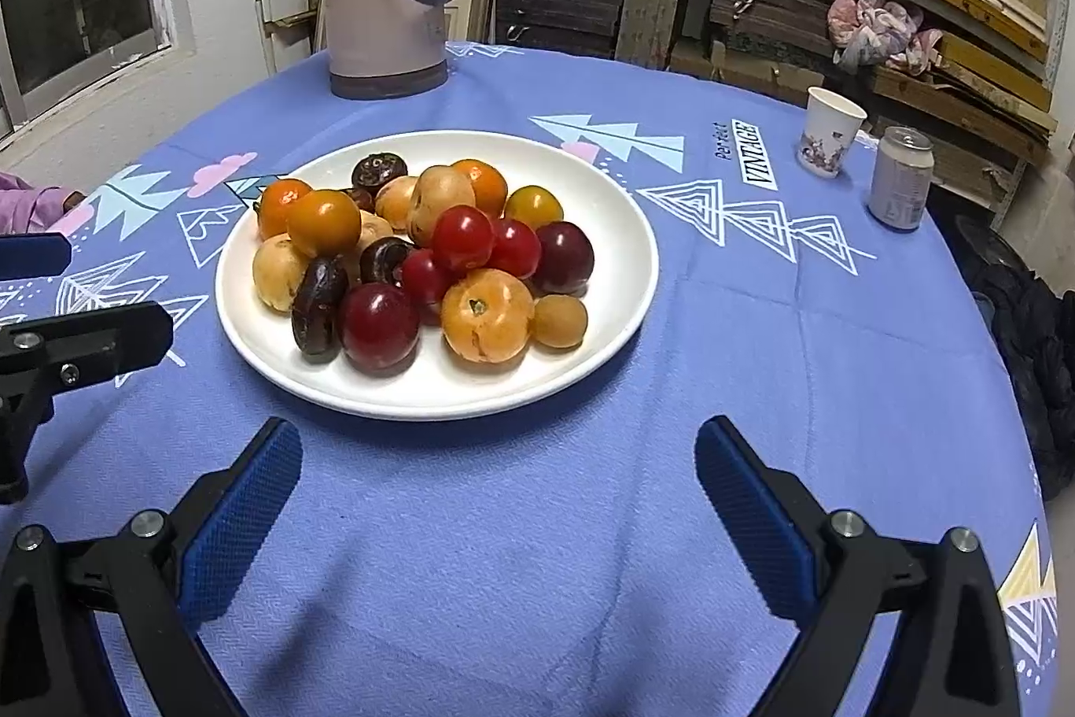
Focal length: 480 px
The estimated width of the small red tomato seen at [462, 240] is 2.9 cm.
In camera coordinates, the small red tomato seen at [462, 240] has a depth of 21.9 cm.
